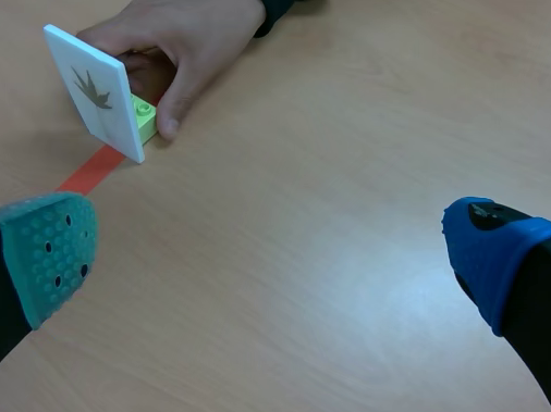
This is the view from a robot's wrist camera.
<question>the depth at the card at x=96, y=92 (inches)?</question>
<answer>11.2 in</answer>
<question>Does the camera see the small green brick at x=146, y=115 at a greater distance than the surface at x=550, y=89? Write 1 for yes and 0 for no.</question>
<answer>0</answer>
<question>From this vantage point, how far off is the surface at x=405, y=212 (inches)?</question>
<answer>12.9 in</answer>
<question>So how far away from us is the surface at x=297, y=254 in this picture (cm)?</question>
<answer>30.7 cm</answer>
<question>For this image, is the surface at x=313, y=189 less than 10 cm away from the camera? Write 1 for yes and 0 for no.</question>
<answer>0</answer>
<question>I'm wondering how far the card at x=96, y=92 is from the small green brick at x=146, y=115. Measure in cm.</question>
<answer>4.9 cm</answer>
